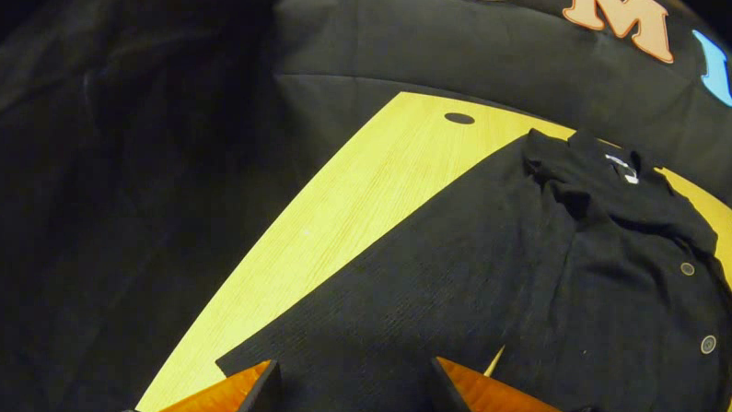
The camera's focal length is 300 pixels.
Comparing how far pixel (480, 61) and pixel (577, 137) are from the camera, the nearer is pixel (577, 137).
From the viewpoint of this photo, pixel (241, 77) is 23.4 inches away.
Between pixel (270, 298) and pixel (241, 77), the distance is 25.5 inches.
Looking through the camera, pixel (244, 400) is about 3.2 inches away.
The distance from the camera to pixel (173, 203) is 17.7 inches.
In camera coordinates, pixel (270, 298) has a depth of 6.3 inches.
